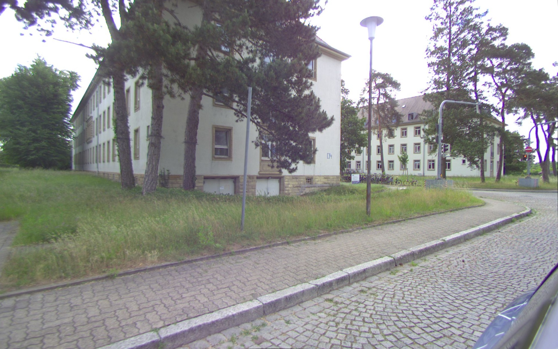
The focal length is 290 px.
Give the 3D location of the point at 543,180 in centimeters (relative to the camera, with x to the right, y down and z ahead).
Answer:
(3246, 108, 3492)

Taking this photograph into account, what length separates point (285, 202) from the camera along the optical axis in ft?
28.8

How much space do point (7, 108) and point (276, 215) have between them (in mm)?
50365

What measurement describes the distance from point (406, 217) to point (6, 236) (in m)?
9.52

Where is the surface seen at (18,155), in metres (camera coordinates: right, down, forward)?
(-33.25, -1.94, 37.30)

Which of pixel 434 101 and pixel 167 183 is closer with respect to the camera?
pixel 167 183

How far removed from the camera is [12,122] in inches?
1472

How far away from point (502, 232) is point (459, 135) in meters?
29.0

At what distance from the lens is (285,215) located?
23.4 feet

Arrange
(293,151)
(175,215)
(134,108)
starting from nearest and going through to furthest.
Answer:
(175,215) < (293,151) < (134,108)

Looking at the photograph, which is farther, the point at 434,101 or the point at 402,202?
the point at 434,101

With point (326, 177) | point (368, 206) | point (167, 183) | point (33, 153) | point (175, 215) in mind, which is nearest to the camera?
point (175, 215)

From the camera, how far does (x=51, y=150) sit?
1515 inches

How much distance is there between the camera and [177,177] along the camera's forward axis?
1758 centimetres

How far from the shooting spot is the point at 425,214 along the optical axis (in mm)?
9259

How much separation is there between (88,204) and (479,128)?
35829 millimetres

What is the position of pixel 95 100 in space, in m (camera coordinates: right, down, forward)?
(-23.40, -8.83, 37.49)

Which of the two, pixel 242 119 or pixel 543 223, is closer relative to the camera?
pixel 543 223

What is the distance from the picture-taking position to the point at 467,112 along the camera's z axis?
100ft

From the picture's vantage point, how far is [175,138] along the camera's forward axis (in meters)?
17.5

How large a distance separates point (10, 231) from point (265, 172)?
1660 centimetres

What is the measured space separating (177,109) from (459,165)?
55783 mm

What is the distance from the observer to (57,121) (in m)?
40.7
